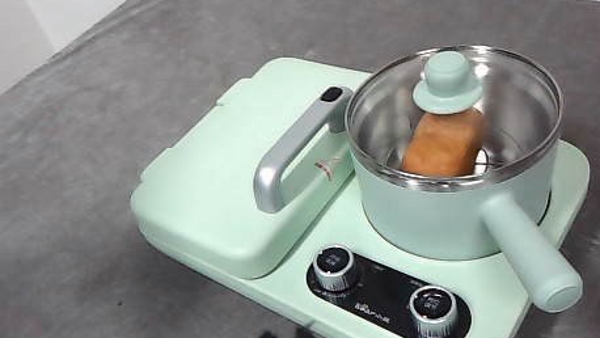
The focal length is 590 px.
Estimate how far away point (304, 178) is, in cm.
51.6
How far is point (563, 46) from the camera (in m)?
0.699
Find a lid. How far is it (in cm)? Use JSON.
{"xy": [195, 210], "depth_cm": 53.1}
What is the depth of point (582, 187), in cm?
48.9
